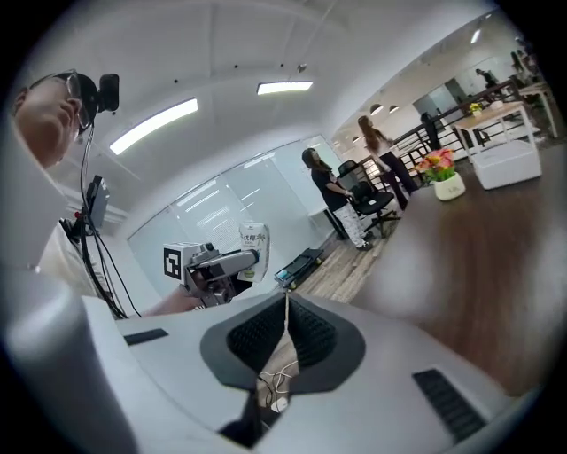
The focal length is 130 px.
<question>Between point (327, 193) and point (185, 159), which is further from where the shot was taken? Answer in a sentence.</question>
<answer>Between point (185, 159) and point (327, 193), the object deeper in the scene is point (185, 159).</answer>
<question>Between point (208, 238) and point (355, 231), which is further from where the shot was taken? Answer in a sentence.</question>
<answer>Between point (355, 231) and point (208, 238), the object deeper in the scene is point (208, 238).</answer>
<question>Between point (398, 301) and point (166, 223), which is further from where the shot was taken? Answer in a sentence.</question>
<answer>Between point (166, 223) and point (398, 301), the object deeper in the scene is point (166, 223).</answer>
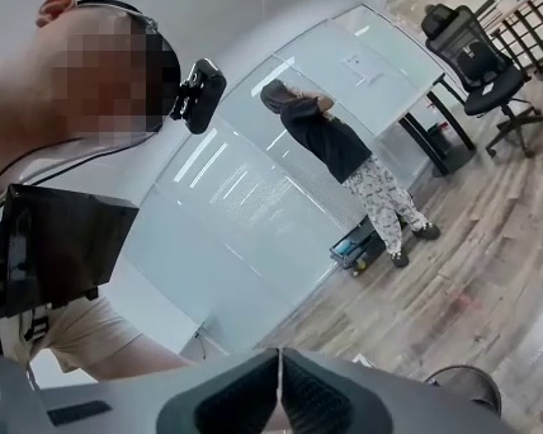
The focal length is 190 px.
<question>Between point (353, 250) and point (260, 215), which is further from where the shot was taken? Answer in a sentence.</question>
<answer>Between point (260, 215) and point (353, 250), the object deeper in the scene is point (260, 215).</answer>
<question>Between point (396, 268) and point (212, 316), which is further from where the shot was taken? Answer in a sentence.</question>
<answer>Between point (212, 316) and point (396, 268), the object deeper in the scene is point (212, 316).</answer>
